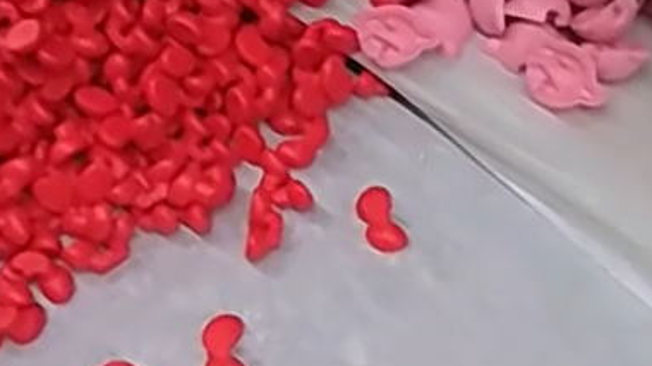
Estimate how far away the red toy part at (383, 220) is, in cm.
47.4
